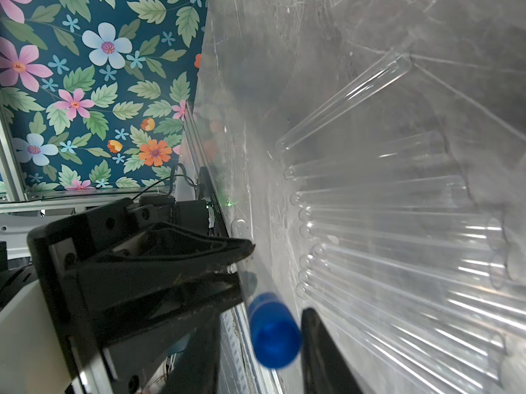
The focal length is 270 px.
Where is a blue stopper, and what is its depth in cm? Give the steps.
Position in the image: (275, 334)
Edges: (251, 336), (297, 324)
Span in pixels = √((297 − 251)² + (336 − 324)²) = 48 px
Physical span ≈ 1.5 cm
Depth = focal length × physical span ÷ span in pixels = 270 × 1.5 ÷ 48 = 8.4 cm
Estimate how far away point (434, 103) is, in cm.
15.0
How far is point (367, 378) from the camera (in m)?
0.195
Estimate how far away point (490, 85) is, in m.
0.127
